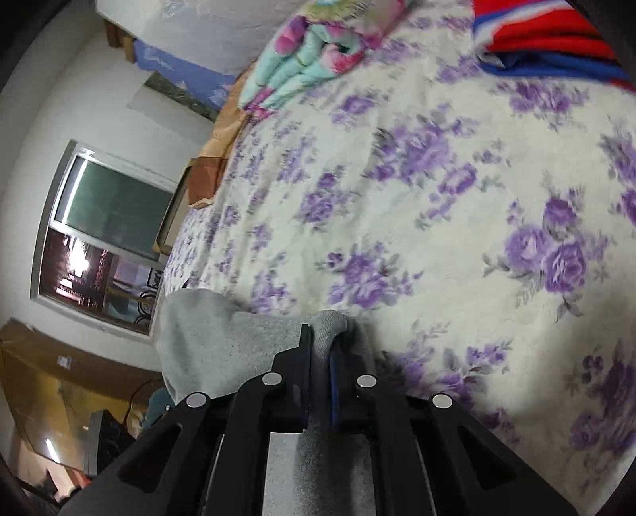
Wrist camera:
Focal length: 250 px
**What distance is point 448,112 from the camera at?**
~132 mm.

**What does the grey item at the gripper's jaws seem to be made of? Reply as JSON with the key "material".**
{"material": "fabric"}

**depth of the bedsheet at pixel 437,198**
~128 mm.

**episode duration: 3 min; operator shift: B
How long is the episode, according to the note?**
3 minutes

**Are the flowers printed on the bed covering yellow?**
No, the flowers on the bed covering are purple.

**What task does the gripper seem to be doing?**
Handling laundry on a bed

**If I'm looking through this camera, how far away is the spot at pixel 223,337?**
~175 mm.

